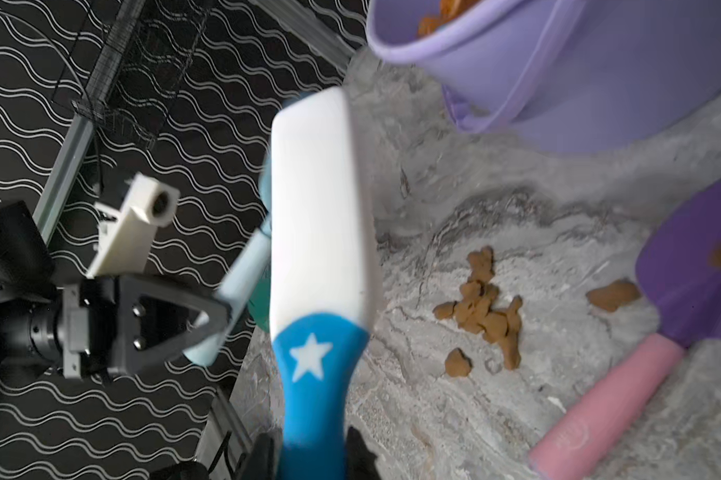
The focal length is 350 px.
Q1. Someone sees this photo directly on a screen. Which half, right or left, should they look at to find the pink handle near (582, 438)?
A1. Right.

Q2. Which way could the purple trowel slide in the image and risk hitting the pink handle, right or left?
A2. Left.

Q3. Where would you grab the purple trowel, its right or left side, to pull it out toward the nearest side edge of the image?
A3. Right.

